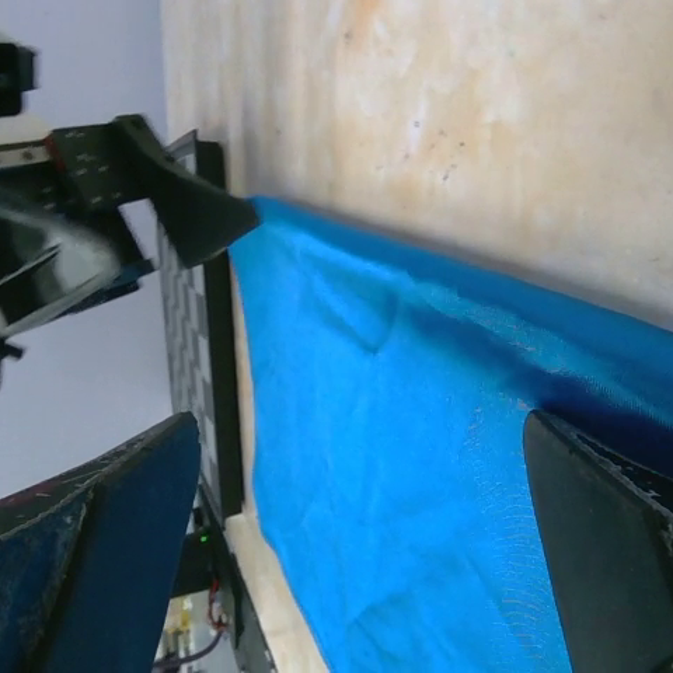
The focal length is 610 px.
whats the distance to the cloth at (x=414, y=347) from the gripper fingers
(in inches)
Around 2.2 in.
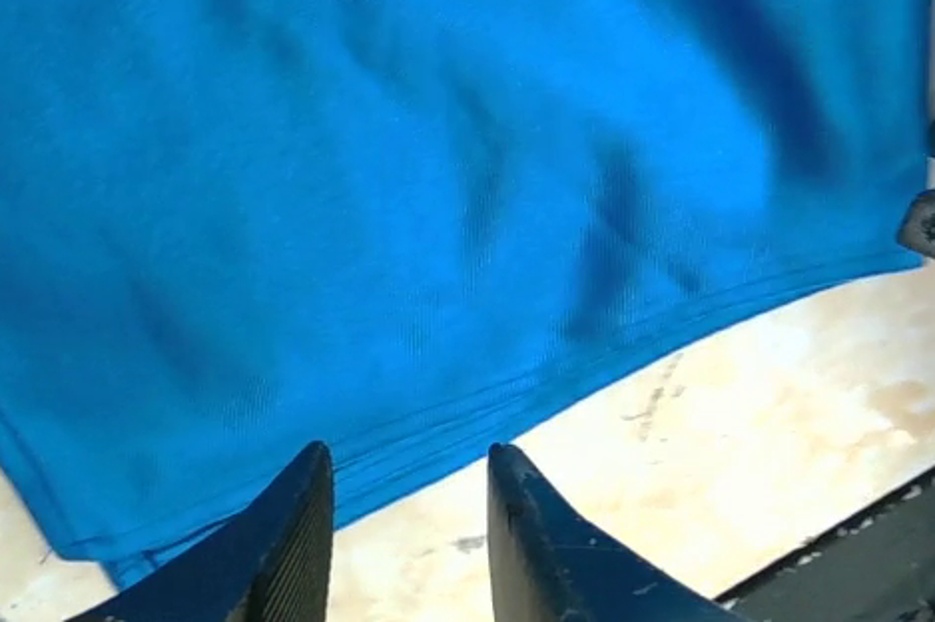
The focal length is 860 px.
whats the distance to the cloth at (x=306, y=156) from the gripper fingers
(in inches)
Around 2.8 in.
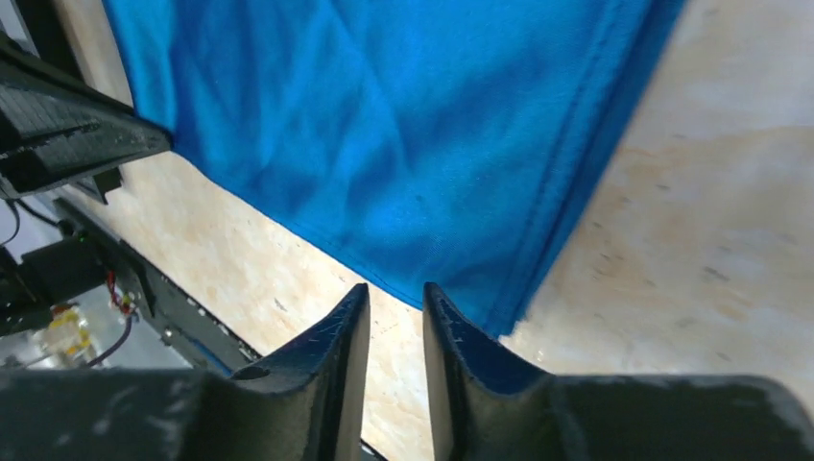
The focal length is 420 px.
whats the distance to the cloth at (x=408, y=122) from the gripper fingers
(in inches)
Around 2.4 in.
